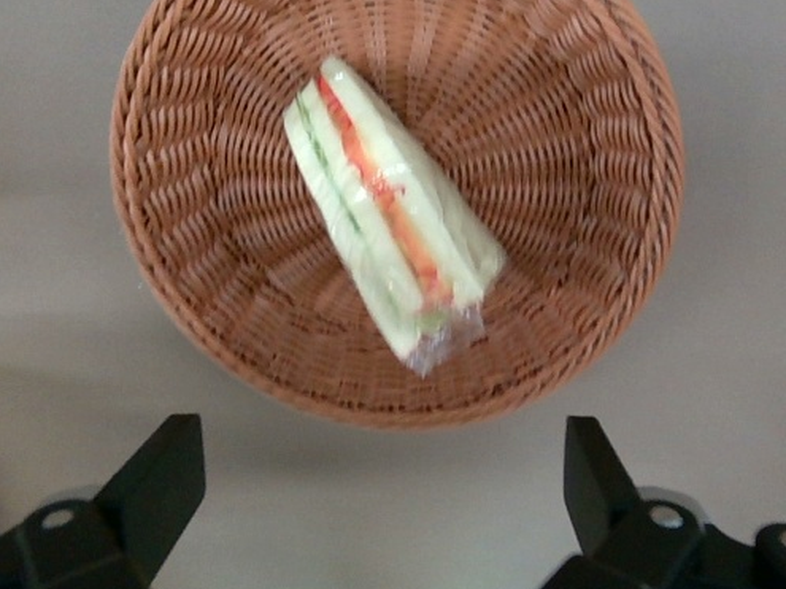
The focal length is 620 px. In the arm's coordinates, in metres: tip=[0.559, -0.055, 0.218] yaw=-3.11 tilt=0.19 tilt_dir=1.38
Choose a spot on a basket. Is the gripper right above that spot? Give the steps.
Basket: at (589, 45)
Spot straight below the gripper: (414, 267)
Gap right in the picture ≈ 0.083 m
Gap up in the picture ≈ 0.084 m
Picture right, in the arm's axes = (cos(yaw), sin(yaw)) = (cos(-3.11), sin(-3.11)) = (-1.000, -0.032)
Picture up, in the arm's axes = (-sin(yaw), cos(yaw)) = (0.032, -1.000)
Move = gap right * picture right + gap up * picture up = 0.083 * (-1.000, -0.032) + 0.084 * (0.032, -1.000) = (-0.080, -0.087) m
Goal = tip + move = (0.559, -0.055) + (-0.080, -0.087) = (0.479, -0.142) m
Length of the move = sqrt((-0.080)^2 + (-0.087)^2) = 0.118 m
Lined up (within 0.02 m)? 0.118 >= 0.02, so no
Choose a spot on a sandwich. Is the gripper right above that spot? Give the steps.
Sandwich: at (391, 211)
Spot straight below the gripper: (414, 267)
Gap right in the picture ≈ -0.011 m
Gap up in the picture ≈ 0.017 m
Picture right, in the arm's axes = (cos(yaw), sin(yaw)) = (cos(-3.11), sin(-3.11)) = (-1.000, -0.032)
Picture up, in the arm's axes = (-sin(yaw), cos(yaw)) = (0.032, -1.000)
Move = gap right * picture right + gap up * picture up = -0.011 * (-1.000, -0.032) + 0.017 * (0.032, -1.000) = (0.012, -0.017) m
Goal = tip + move = (0.559, -0.055) + (0.012, -0.017) = (0.571, -0.072) m
Length of the move = sqrt(0.012^2 + (-0.017)^2) = 0.021 m
Lined up (within 0.02 m)? 0.021 >= 0.02, so no
